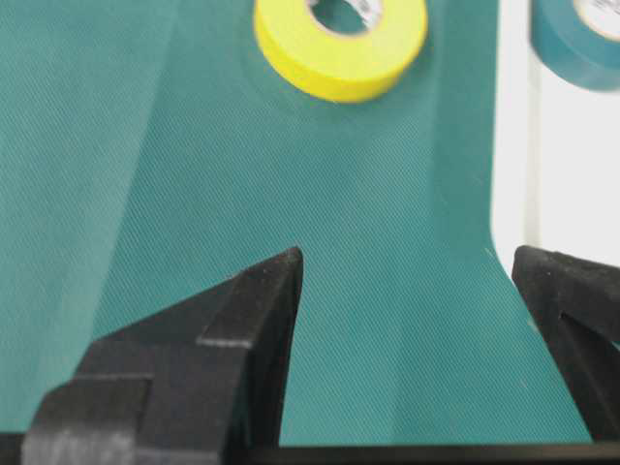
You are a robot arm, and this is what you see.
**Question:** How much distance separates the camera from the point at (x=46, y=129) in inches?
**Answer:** 9.9 inches

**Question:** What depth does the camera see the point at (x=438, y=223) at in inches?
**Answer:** 10.8 inches

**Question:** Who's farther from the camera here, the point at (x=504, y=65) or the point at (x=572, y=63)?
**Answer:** The point at (x=572, y=63)

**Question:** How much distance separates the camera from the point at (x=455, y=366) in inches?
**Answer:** 10.1 inches

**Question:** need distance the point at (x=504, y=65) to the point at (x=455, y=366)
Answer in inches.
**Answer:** 4.9 inches

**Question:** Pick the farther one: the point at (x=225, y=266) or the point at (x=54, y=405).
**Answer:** The point at (x=225, y=266)

